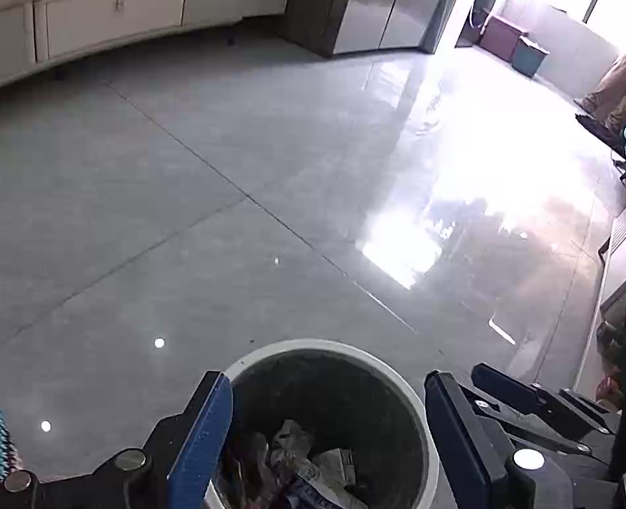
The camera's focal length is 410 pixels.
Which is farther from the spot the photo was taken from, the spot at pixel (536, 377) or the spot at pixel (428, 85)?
The spot at pixel (428, 85)
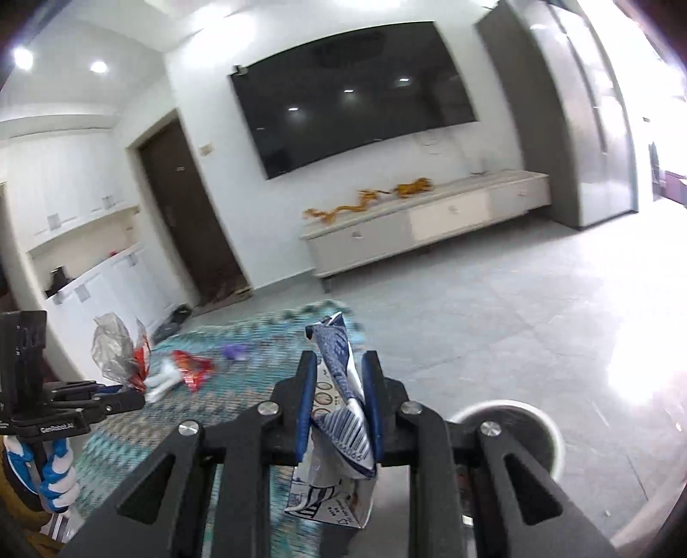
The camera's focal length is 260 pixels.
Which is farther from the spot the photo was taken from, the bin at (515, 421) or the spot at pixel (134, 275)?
The spot at pixel (134, 275)
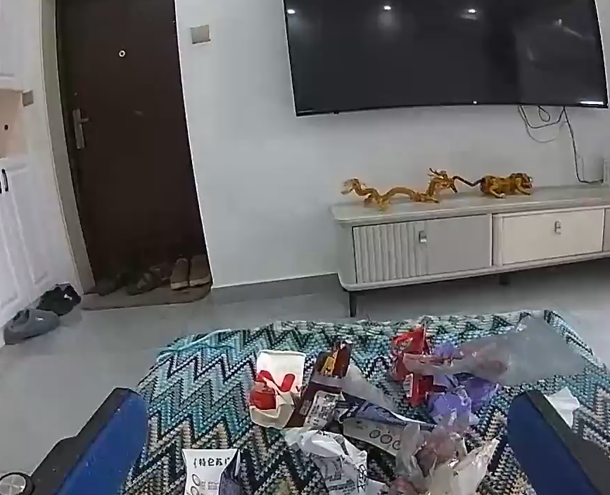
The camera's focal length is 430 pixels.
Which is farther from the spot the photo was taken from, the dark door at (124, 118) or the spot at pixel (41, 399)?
The dark door at (124, 118)
